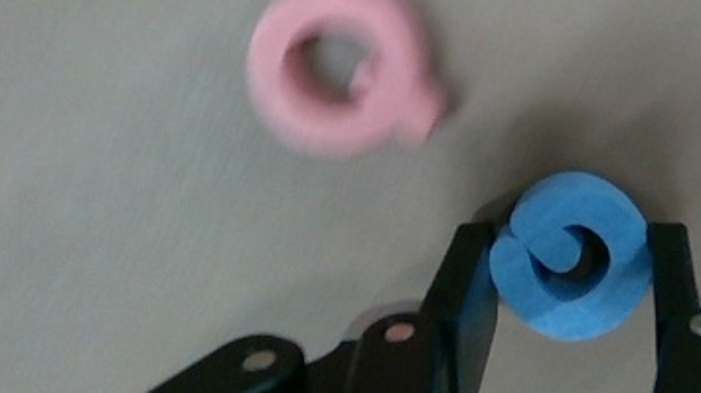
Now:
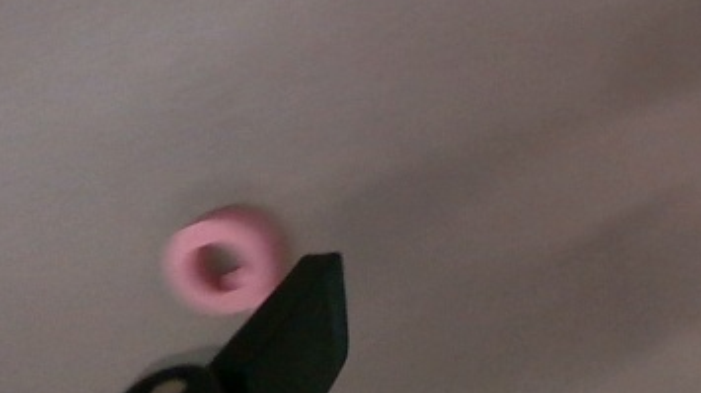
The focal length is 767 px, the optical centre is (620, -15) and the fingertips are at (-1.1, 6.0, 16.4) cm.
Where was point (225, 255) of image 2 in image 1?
[343, 51]
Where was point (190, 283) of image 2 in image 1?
[289, 99]
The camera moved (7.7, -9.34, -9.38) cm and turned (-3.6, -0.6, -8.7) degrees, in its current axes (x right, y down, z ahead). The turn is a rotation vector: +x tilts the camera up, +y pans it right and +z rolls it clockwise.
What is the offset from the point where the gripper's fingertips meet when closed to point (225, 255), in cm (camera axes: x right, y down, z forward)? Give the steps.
Match in image 1: (343, 51)
Lens distortion: small
With the camera's turn undone = (343, 51) rotated by (3.6, 0.6, 8.7) degrees = (349, -39)
Parallax in y = -39 − 255 = -294 px
Pixels from centre = -39 − (-15) = -24 px
Depth = (focal length × move down − pixels from centre × move ahead) / parallax = (767 × (-9.34) − (-24) × (-9.38)) / (-294) = (-7163.78 − 225.12) / (-294) = -7388.9 / (-294) = 25.1 cm
Right of the camera ≈ -13.1 cm
Down from the camera ≈ 8.9 cm
Offset = (right, down, depth) − fingertips = (-13.1, 8.9, 25.1) − (-1.1, 6.0, 16.4) = (-12.0, 2.9, 8.7) cm
Between the fingers? no
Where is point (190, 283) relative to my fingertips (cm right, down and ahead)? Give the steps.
Match in image 1: (289, 99)
Lens distortion: small
With the camera's turn undone = (289, 99) rotated by (3.6, 0.6, 8.7) degrees = (291, 0)
Parallax in y = 0 − 283 = -283 px
Pixels from centre = 0 − (-15) = 15 px
Depth = (focal length × move down − pixels from centre × move ahead) / parallax = (767 × (-9.34) − 15 × (-9.38)) / (-283) = (-7163.78 − (-140.7)) / (-283) = -7023.08 / (-283) = 24.8 cm
Right of the camera ≈ -14.1 cm
Down from the camera ≈ 9.8 cm
Offset = (right, down, depth) − fingertips = (-14.1, 9.8, 24.8) − (-1.1, 6.0, 16.4) = (-13.0, 3.8, 8.4) cm
Between the fingers? no
